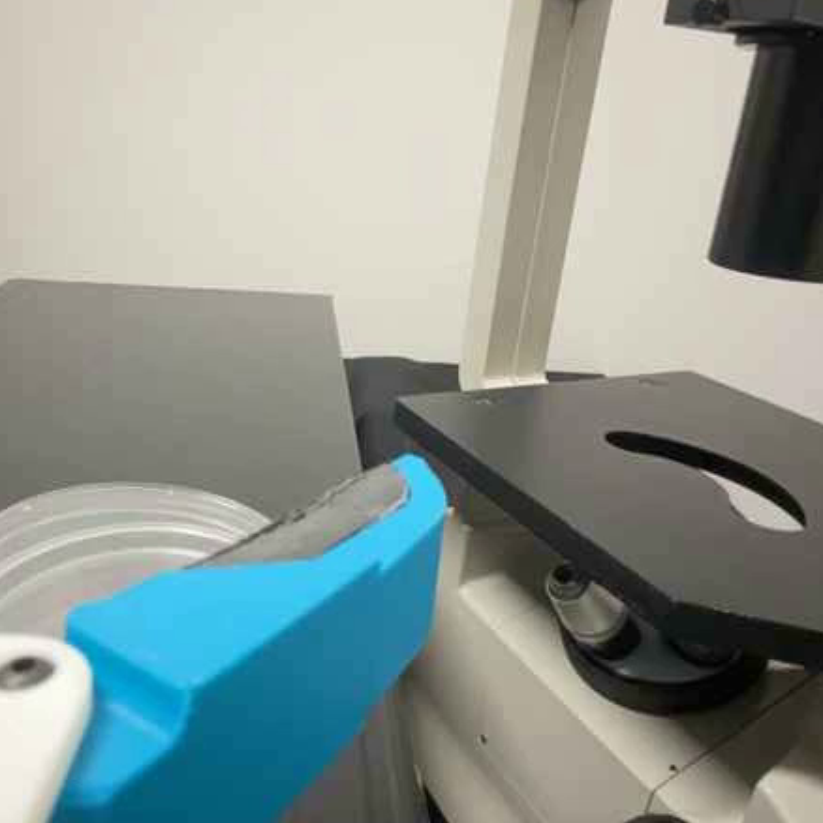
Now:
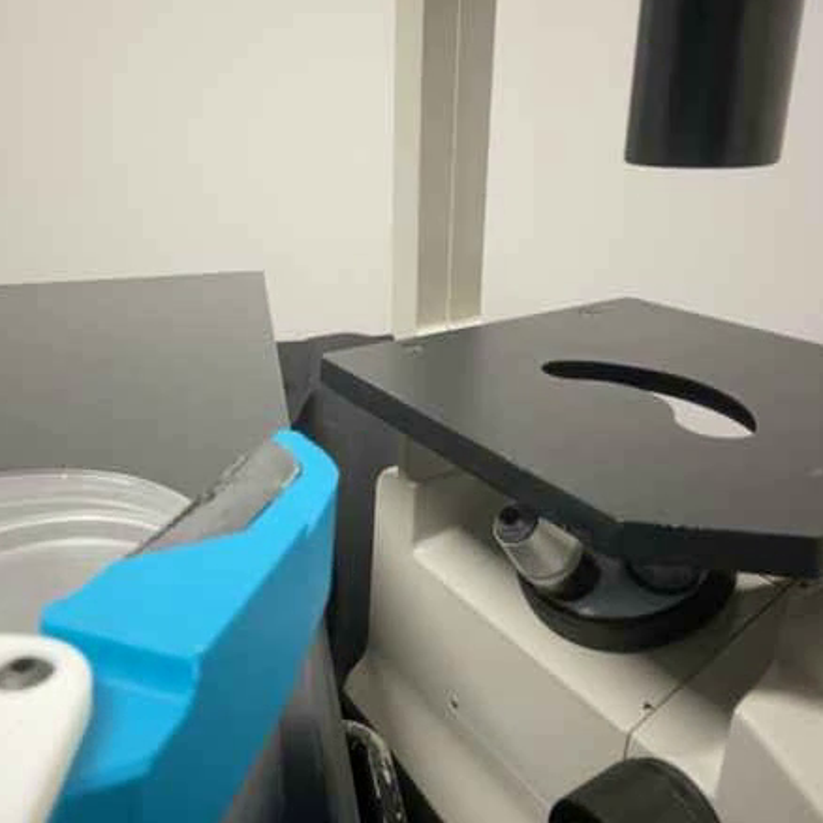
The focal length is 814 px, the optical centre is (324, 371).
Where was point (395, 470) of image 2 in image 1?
[451, 511]
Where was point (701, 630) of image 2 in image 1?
[731, 703]
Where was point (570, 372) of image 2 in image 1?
[632, 445]
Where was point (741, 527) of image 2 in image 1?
[785, 620]
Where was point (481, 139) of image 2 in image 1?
[567, 210]
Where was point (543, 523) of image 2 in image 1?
[595, 586]
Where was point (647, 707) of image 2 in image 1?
[672, 769]
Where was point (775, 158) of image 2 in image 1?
out of view
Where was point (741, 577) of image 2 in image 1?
[774, 660]
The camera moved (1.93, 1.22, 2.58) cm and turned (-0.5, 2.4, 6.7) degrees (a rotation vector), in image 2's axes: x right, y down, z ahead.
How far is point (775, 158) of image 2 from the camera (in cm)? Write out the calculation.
Same point in image 1: out of view, so can't triangulate
Depth by eye ≈ 25.6 cm
